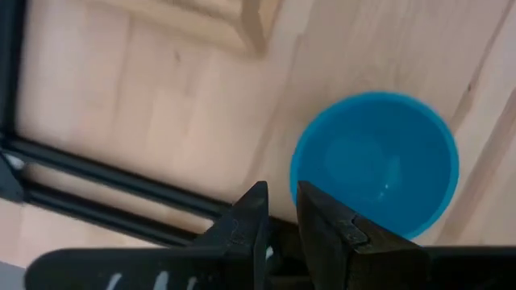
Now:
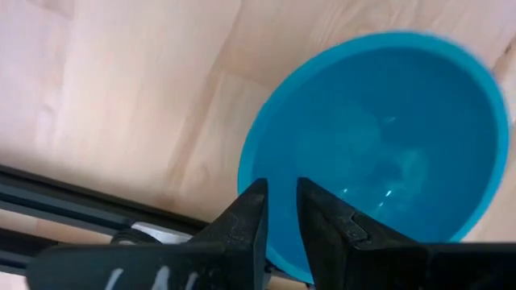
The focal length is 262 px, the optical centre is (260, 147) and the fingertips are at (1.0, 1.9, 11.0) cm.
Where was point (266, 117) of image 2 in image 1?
[305, 140]
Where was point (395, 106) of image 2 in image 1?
[386, 133]
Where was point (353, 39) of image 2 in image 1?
[357, 95]
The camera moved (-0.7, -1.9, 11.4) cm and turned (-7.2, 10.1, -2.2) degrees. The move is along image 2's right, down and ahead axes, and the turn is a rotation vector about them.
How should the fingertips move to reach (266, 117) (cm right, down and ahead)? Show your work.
In image 1: (305, 140)
Lens distortion: small, but the shift is too small to rely on once the turn is undone
Depth by eye ≈ 12.5 cm
Right of the camera = (x - centre x) · depth / focal length = (266 - 260) · 12.5 / 262 = 0.3 cm
Down from the camera = (y - centre y) · depth / focal length = (117 - 147) · 12.5 / 262 = -1.4 cm
From the fingertips = (right, down, depth) - fingertips = (0.3, -1.4, 12.5) - (1.0, 1.9, 11.0) = (-0.7, -3.3, 1.5) cm
Between the fingers? no
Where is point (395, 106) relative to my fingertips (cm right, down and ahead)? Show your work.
In image 1: (386, 133)
Lens distortion: small
Without the rotation = (386, 133) rotated by (7.2, -10.1, 2.2) degrees = (335, 105)
Shift in x = 335 - 395 = -60 px
Pixels from centre = 335 - 260 = 75 px
Depth = (focal length · move right - pixels from centre · move ahead) / shift = (262 · (-0.7) - 75 · 11.4) / (-60) = (-183.4 - 855) / (-60) = -1038.4 / (-60) = 17.3 cm
Right of the camera = (x - centre x) · depth / focal length = (395 - 260) · 17.3 / 262 = 8.9 cm
Down from the camera = (y - centre y) · depth / focal length = (106 - 147) · 17.3 / 262 = -2.7 cm
From the fingertips = (right, down, depth) - fingertips = (8.9, -2.7, 17.3) - (1.0, 1.9, 11.0) = (7.9, -4.6, 6.3) cm
Between the fingers? no
